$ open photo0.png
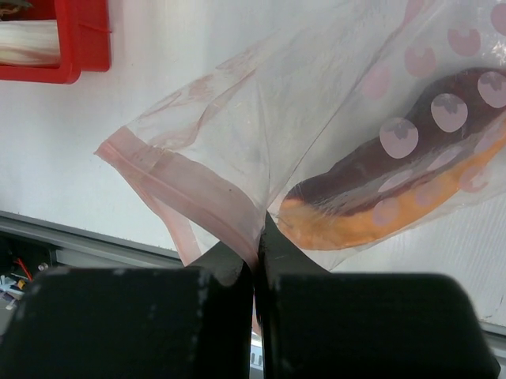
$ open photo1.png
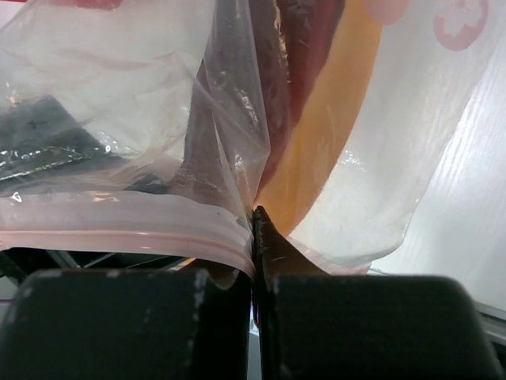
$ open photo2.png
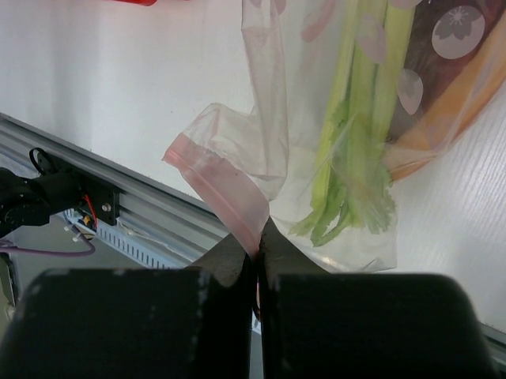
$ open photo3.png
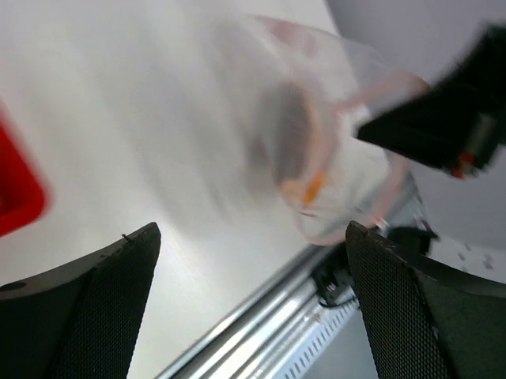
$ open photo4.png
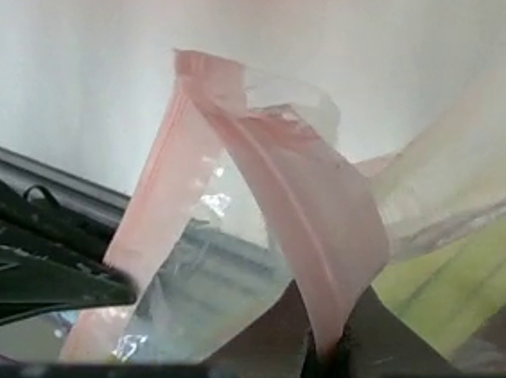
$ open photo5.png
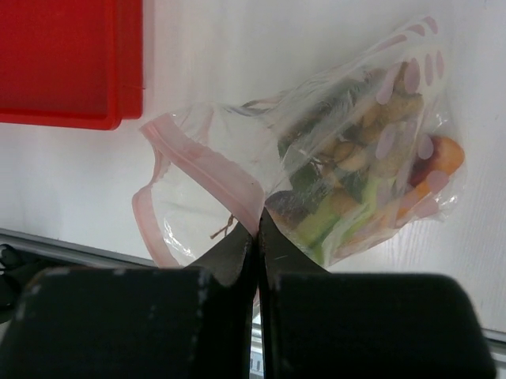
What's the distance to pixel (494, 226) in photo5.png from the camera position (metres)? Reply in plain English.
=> 0.373 m, roughly.
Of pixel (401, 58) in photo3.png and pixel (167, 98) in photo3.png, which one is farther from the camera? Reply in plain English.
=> The more distant is pixel (401, 58) in photo3.png.
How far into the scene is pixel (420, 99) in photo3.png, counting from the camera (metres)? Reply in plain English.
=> About 0.240 m from the camera.
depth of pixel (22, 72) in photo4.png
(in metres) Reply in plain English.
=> About 0.747 m from the camera.
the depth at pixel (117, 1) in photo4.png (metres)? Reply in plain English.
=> 0.649 m, roughly.
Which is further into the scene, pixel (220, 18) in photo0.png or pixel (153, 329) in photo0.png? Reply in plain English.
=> That would be pixel (220, 18) in photo0.png.
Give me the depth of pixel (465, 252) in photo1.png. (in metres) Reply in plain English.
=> That's 0.303 m.
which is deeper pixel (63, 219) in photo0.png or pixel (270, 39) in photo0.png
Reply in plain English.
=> The more distant is pixel (63, 219) in photo0.png.
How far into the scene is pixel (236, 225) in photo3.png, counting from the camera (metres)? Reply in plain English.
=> 0.432 m, roughly.
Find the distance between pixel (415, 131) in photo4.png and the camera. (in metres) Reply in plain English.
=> About 0.483 m.
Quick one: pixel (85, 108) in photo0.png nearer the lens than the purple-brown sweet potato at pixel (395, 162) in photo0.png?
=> No.
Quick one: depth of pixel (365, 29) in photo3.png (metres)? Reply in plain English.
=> That's 0.665 m.
